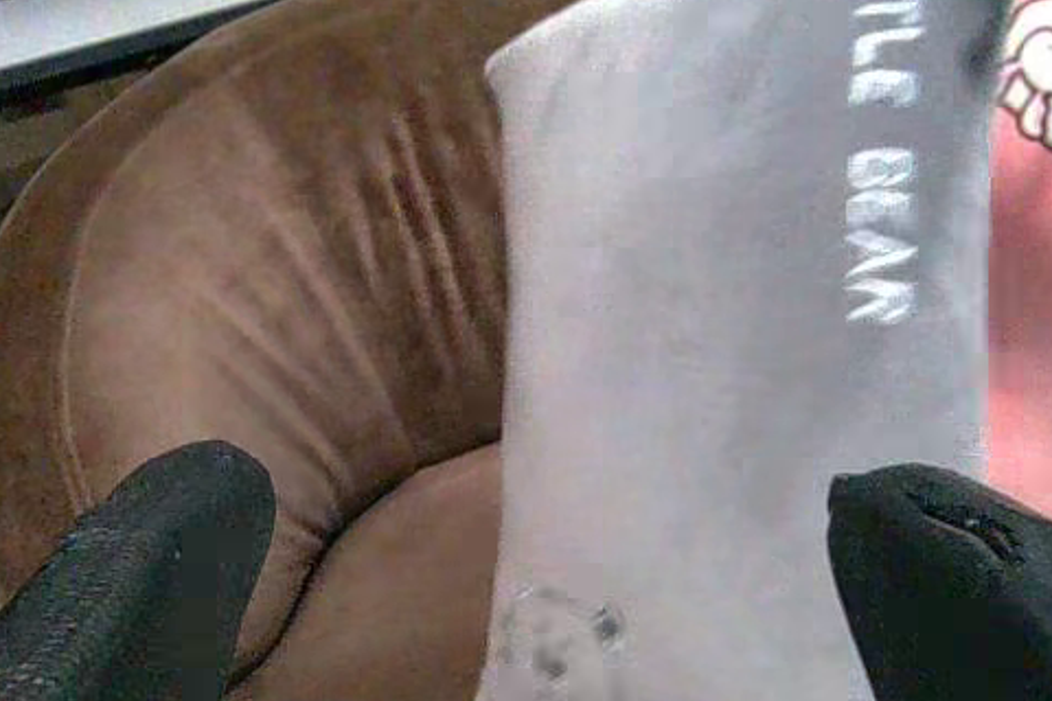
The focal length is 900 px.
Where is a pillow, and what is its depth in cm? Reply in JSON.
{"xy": [748, 132], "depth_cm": 36.1}
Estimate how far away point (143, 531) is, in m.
0.075
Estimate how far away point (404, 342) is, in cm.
68.8
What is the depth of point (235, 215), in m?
0.606
